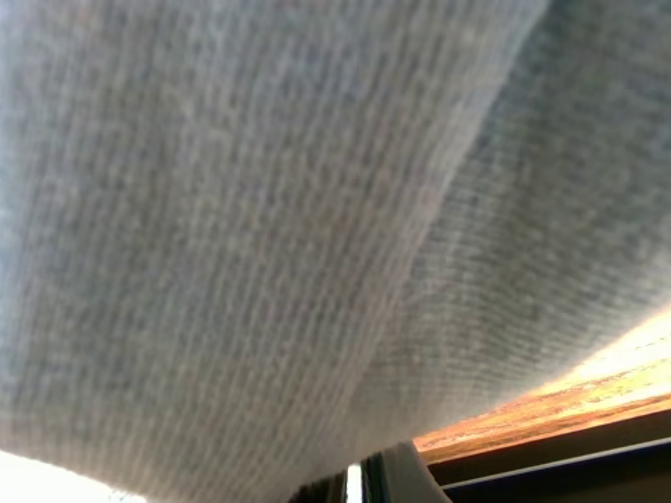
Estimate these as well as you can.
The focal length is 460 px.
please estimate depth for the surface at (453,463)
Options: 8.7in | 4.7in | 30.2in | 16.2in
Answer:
4.7in
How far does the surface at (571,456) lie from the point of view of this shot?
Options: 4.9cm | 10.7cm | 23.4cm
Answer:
10.7cm
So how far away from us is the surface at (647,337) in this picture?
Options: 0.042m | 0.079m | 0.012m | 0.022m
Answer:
0.079m
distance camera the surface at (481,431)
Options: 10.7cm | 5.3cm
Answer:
10.7cm
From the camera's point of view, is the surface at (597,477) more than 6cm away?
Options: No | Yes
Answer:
Yes
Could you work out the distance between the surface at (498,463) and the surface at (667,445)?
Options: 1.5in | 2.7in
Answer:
1.5in
